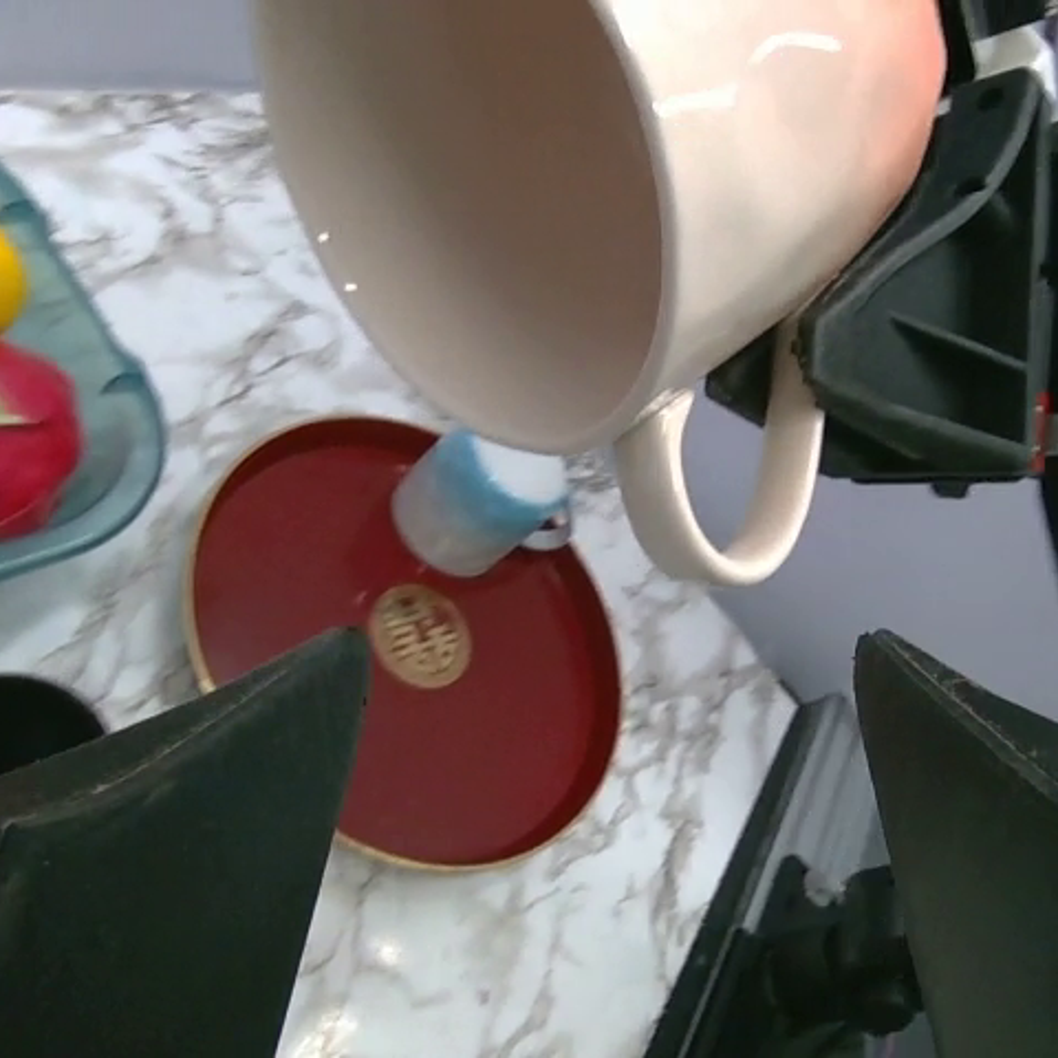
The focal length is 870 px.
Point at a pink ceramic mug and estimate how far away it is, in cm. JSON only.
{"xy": [563, 199], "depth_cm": 16.6}
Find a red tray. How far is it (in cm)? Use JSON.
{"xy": [490, 732], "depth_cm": 55.0}
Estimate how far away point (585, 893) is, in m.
0.55
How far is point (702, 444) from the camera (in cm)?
78.7
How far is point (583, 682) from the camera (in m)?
0.63
